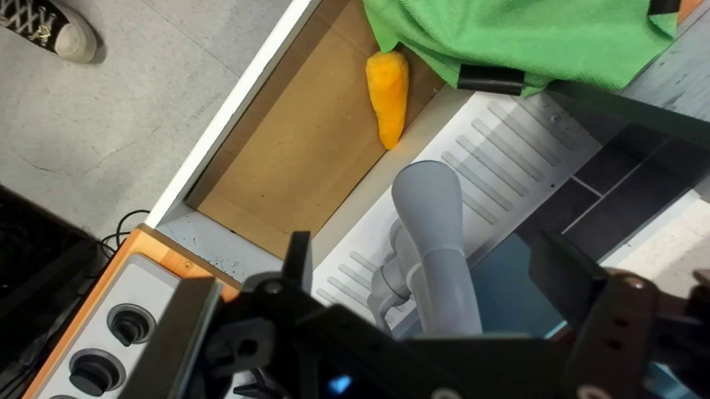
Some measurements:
Input: Has the ledge located at 499,160 got more than 80 cm of space between it and the camera?
Output: no
Input: I want to know how far the spot at 640,219 is from the camera. Reply in plain English.
Output: Depth: 27.3 cm.
Input: Which object, the spot at 122,57 or the sink located at 536,277, has more distance to the camera? Reply in plain English.
Output: Looks like the spot at 122,57.
Input: Farther one, the spot at 532,201 or the spot at 172,167? Reply in plain English.
Output: Probably the spot at 172,167.
Input: How far into the scene is the spot at 553,139, counting from the camera? Reply in plain English.
Output: That's 34.9 cm.
Input: Work out how far the sink located at 536,277 is from the ledge located at 499,160. Reply in plain English.
Output: Estimated: 21.9 cm.
Input: How much distance lies between the spot at 488,238 and the spot at 532,201, point to point? Reply in plain English.
Output: Best guess: 5.2 cm.
Input: For this image, determine the depth of the spot at 488,238. Reply in plain English.
Output: Looks like 38.7 cm.
